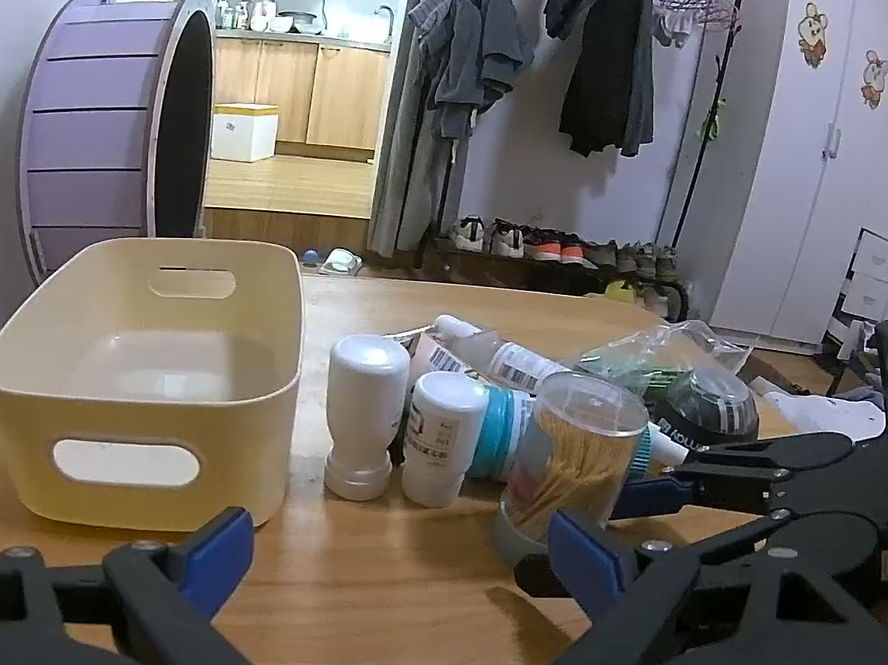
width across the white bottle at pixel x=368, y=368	3cm
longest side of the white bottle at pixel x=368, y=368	8cm
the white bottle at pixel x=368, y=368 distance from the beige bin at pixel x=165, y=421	8cm
